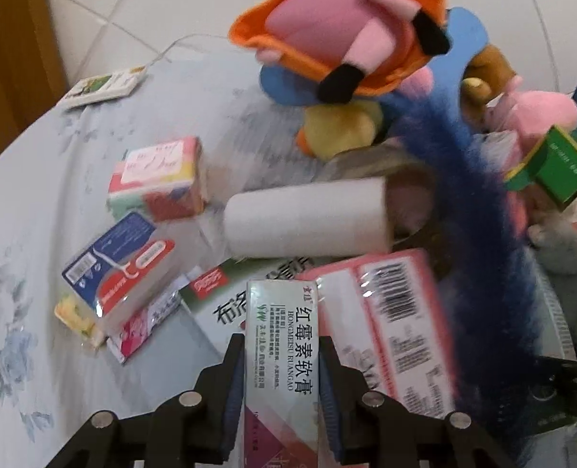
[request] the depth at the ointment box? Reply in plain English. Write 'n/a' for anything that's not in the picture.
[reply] It's 0.098 m away.
